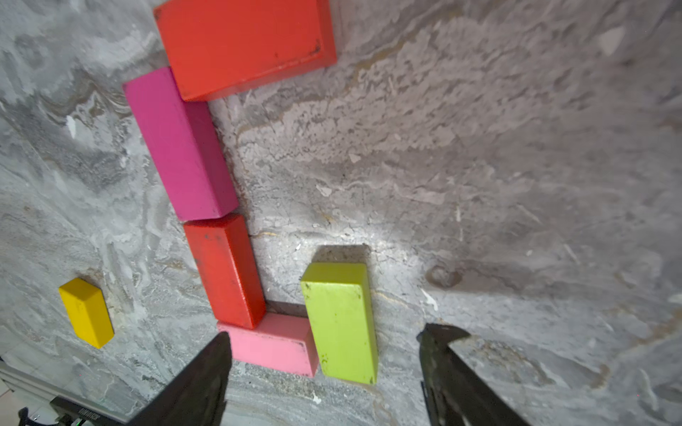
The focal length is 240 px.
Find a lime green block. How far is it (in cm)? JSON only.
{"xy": [339, 321], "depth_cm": 11.3}
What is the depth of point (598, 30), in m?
0.06
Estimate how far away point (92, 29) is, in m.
0.11
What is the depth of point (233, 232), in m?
0.12
